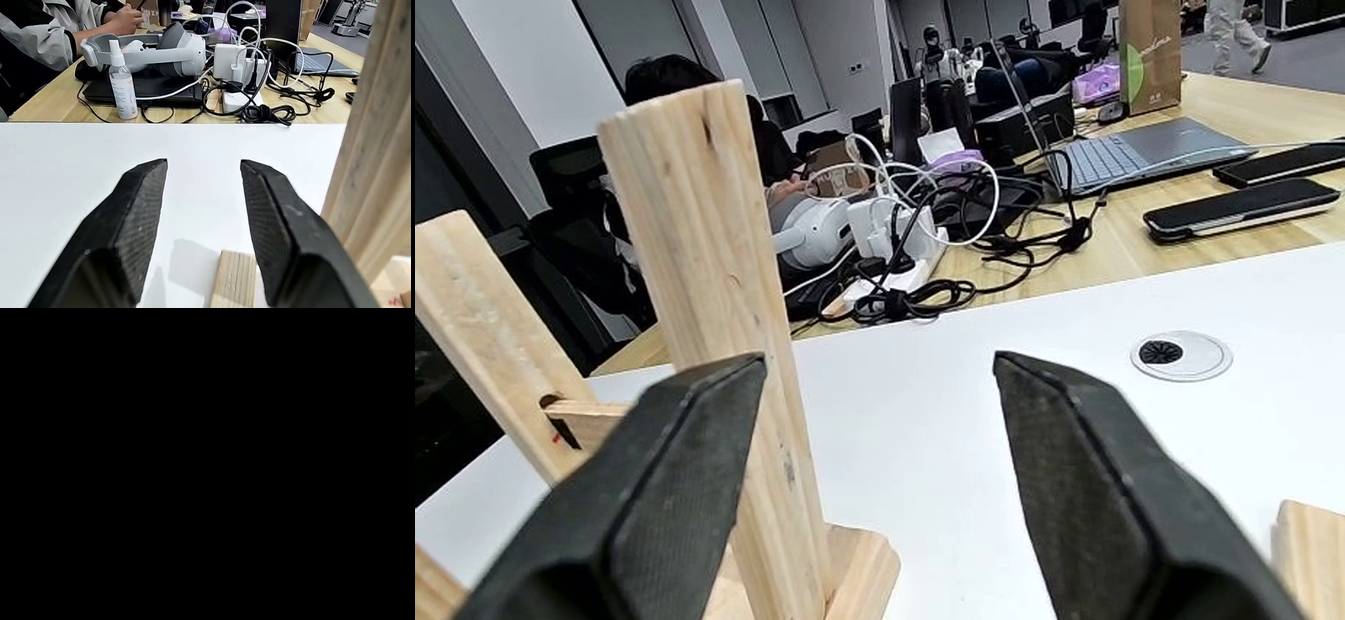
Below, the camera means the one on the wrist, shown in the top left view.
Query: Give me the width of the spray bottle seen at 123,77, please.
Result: 3.9 cm
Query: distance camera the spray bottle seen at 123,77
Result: 35.4 cm
